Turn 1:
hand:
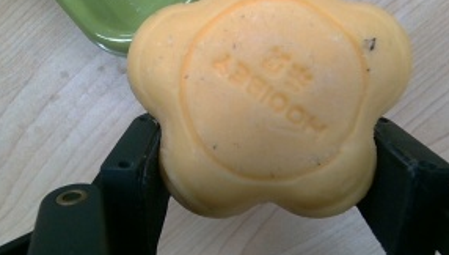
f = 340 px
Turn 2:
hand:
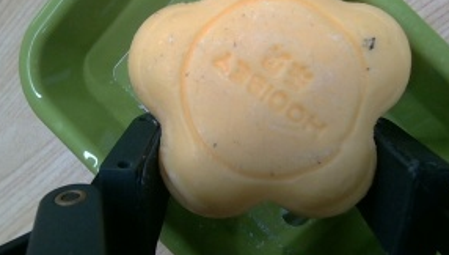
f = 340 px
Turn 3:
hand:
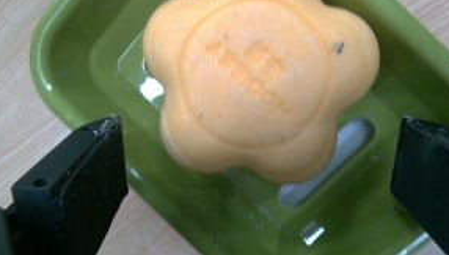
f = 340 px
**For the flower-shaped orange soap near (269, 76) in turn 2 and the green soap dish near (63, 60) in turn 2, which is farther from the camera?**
Between the flower-shaped orange soap near (269, 76) in turn 2 and the green soap dish near (63, 60) in turn 2, the one lying at greater depth is the green soap dish.

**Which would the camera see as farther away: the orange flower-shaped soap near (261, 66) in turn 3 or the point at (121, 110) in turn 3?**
Ranking the orange flower-shaped soap near (261, 66) in turn 3 and the point at (121, 110) in turn 3 by depth, the farther comes out as the point at (121, 110) in turn 3.

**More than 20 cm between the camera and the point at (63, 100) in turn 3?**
no

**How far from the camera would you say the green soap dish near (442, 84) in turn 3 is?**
The distance from the camera to the green soap dish near (442, 84) in turn 3 is 9.4 cm.

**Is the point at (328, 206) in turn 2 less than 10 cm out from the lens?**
yes

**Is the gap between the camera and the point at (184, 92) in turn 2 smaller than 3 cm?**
no

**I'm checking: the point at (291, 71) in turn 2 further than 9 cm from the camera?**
no

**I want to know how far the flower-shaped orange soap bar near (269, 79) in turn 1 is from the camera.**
As far as I can tell, the flower-shaped orange soap bar near (269, 79) in turn 1 is 6.8 cm from the camera.

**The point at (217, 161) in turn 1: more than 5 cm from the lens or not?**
yes

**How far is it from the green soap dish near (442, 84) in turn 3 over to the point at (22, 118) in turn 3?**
The estimated distance from the point at (22, 118) in turn 3 to the green soap dish near (442, 84) in turn 3 is 15.9 cm.

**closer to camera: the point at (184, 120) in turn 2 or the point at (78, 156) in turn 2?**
Comparing the point at (184, 120) in turn 2 with the point at (78, 156) in turn 2, the nearer to the camera is the point at (184, 120) in turn 2.

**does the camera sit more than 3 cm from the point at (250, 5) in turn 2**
yes

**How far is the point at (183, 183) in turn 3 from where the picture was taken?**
Measured from the camera, the point at (183, 183) in turn 3 is 11.6 cm away.

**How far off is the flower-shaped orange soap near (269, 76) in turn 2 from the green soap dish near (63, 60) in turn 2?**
Between the green soap dish near (63, 60) in turn 2 and the flower-shaped orange soap near (269, 76) in turn 2, the distance is 6.6 cm.

